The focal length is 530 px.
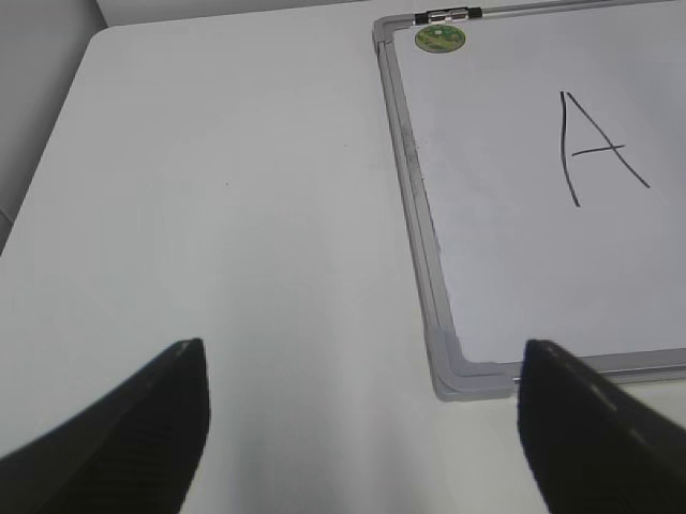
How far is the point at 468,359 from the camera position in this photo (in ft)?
1.19

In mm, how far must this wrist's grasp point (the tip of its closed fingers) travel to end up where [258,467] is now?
245

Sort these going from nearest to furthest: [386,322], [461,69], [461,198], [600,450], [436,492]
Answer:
[600,450], [436,492], [386,322], [461,198], [461,69]

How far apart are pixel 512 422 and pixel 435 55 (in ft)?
1.31

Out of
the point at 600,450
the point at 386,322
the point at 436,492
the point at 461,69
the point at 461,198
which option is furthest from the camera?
the point at 461,69

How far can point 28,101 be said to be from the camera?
564mm

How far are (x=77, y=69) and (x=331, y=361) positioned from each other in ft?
1.61

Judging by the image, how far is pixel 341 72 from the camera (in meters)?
0.58

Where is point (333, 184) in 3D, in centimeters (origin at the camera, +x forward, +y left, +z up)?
(47.8, 0.8, 5.0)

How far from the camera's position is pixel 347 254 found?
16.88 inches

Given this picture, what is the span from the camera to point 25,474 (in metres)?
0.07

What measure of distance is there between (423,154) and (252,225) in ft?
0.56

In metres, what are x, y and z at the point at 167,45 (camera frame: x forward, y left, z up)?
(0.642, 0.212, 0.235)

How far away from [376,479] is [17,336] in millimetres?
289

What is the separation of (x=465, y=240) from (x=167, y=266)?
0.24 metres

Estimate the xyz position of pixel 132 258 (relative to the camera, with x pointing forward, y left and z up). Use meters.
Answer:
(0.443, 0.176, -0.016)

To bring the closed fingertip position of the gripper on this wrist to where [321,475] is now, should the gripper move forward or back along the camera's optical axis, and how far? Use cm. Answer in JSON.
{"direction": "forward", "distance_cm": 20.7}

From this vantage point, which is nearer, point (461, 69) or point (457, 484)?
point (457, 484)

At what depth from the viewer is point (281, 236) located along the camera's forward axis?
17.55 inches

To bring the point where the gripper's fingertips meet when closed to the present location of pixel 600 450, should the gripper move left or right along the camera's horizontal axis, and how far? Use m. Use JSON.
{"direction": "right", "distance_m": 0.038}

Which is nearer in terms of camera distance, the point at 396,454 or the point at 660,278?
the point at 396,454

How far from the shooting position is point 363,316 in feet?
1.29

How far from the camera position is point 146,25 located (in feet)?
2.21

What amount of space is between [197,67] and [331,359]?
1.307 feet

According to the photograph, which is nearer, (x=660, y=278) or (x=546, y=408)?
(x=546, y=408)

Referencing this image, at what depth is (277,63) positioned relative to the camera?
601 millimetres

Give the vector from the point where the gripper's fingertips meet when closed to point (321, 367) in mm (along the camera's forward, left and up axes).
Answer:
(250, 18, -55)
